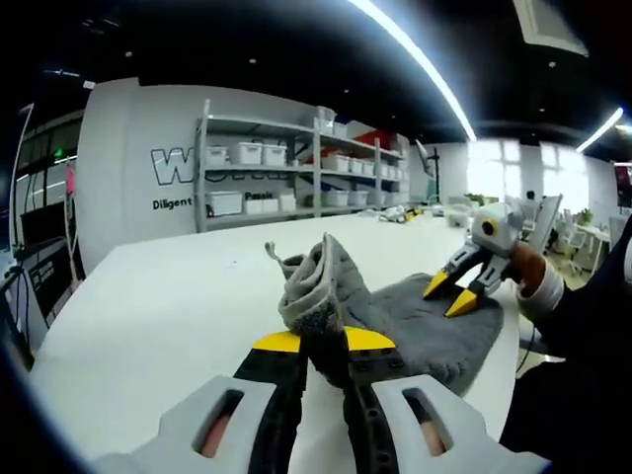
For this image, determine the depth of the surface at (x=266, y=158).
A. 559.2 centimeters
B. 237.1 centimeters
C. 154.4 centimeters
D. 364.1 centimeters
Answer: B.
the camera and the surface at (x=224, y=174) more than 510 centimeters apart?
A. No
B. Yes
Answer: A.
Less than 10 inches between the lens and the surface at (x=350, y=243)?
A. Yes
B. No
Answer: B.
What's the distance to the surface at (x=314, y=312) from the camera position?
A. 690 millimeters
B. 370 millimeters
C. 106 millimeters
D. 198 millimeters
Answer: C.
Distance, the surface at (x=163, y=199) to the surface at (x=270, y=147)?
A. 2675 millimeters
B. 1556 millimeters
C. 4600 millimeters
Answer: B.
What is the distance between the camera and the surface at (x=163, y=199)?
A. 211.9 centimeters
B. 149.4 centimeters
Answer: A.
